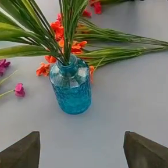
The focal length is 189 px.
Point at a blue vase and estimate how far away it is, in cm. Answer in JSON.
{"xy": [71, 86], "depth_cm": 27.5}
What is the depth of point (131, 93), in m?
0.348
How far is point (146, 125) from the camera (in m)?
0.315
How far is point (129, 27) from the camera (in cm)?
42.9
